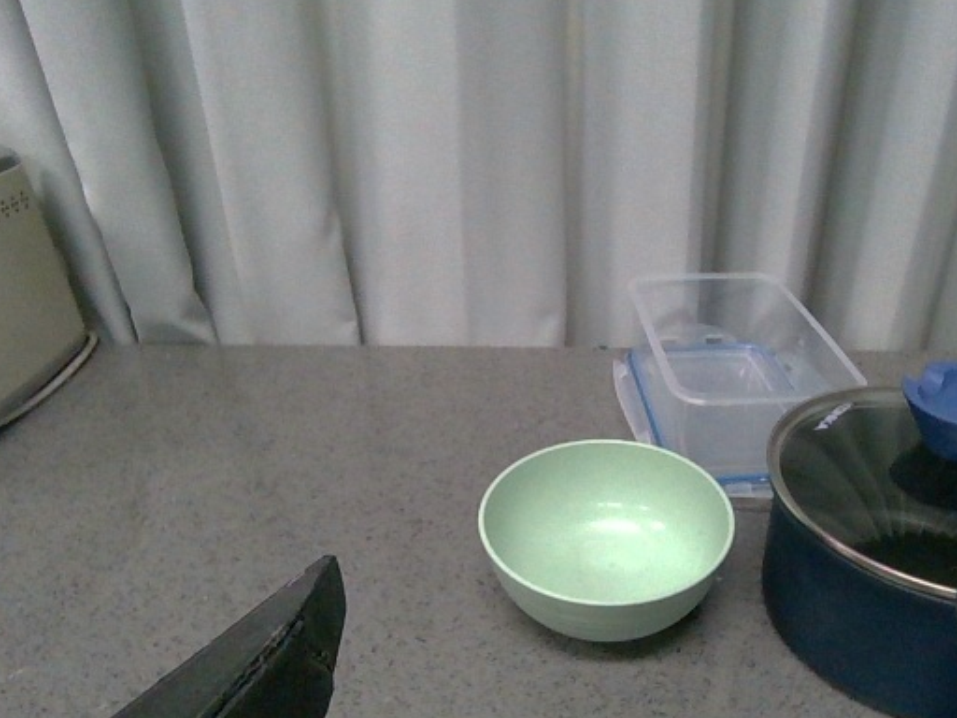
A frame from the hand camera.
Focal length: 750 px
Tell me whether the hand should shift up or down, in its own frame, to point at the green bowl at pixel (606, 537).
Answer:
For pointing at the green bowl at pixel (606, 537), the required vertical shift in the tool frame is down.
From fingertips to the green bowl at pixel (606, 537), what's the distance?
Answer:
From the fingertips, the distance to the green bowl at pixel (606, 537) comes to 0.359 m.
